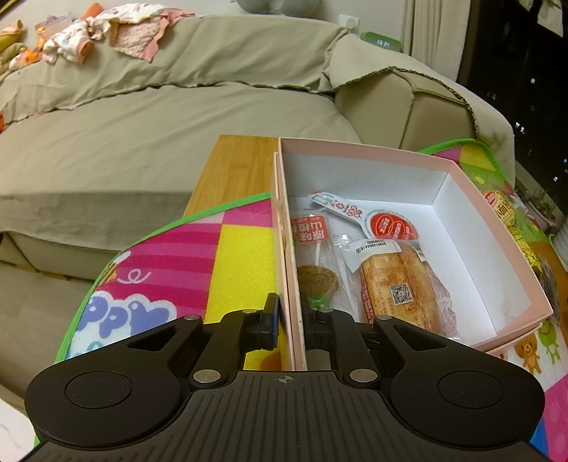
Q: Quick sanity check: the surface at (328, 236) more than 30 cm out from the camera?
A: nope
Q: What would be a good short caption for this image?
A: Robot gripper at an open box of packaged items
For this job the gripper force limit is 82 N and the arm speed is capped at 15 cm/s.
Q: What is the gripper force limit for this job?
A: The gripper force limit is 82 N.
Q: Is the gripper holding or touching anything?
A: The gripper's black jaws are around the near wall of the open box, and seem to be gripping or touching it.
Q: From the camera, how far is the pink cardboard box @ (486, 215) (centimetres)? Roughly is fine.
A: around 19 cm
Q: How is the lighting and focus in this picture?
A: Soft indoor light, mostly sharp
